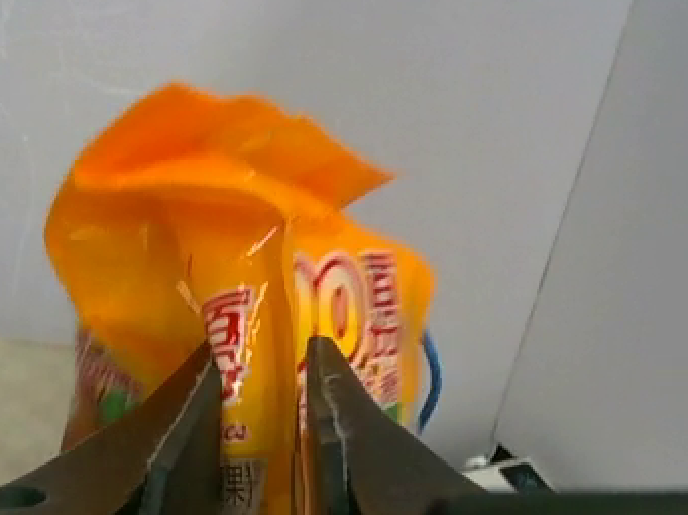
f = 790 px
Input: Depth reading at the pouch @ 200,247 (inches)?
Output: 5.1
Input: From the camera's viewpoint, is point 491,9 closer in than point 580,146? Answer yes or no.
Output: Yes
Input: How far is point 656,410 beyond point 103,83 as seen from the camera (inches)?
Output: 6.0
